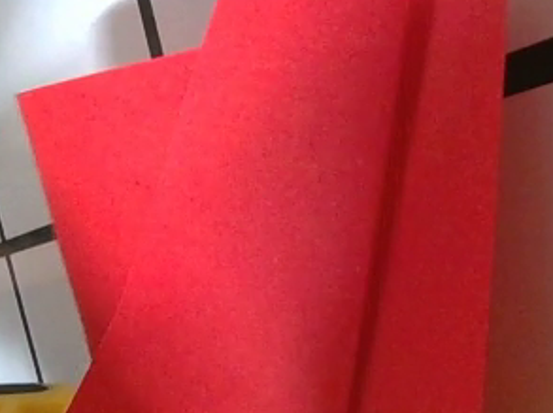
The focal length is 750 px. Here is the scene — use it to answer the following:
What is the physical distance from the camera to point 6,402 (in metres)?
0.15

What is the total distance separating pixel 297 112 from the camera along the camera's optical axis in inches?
3.12

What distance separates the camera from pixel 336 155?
7.8 cm

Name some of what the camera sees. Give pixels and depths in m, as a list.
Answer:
- creased paper (297,238): 0.081 m

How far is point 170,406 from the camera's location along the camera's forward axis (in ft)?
0.32

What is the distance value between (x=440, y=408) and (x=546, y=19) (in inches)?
1.49

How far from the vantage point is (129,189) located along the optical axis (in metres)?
0.11

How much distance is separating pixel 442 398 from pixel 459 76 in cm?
3.0

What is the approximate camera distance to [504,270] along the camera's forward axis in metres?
0.08

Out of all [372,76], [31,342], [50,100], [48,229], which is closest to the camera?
[372,76]

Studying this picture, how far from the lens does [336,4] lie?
7.7cm

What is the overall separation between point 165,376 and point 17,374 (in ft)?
0.46

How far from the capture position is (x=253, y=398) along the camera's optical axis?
0.291 feet

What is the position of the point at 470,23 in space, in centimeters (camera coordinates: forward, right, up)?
(7.0, 1.8, 1.7)

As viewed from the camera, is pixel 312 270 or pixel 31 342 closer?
pixel 312 270

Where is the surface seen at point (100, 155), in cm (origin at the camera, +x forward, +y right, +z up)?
(11.6, -2.7, 0.8)

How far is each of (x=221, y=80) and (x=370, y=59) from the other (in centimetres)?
1.7
